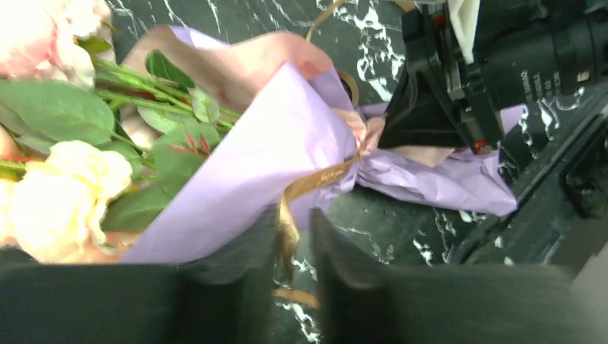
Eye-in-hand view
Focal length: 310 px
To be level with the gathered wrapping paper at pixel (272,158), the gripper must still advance 3.1 centimetres.
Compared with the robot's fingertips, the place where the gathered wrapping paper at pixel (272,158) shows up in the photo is higher.
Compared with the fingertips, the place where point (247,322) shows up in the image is lower.
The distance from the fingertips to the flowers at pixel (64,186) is 10.6 centimetres.
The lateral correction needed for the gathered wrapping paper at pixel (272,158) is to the left.
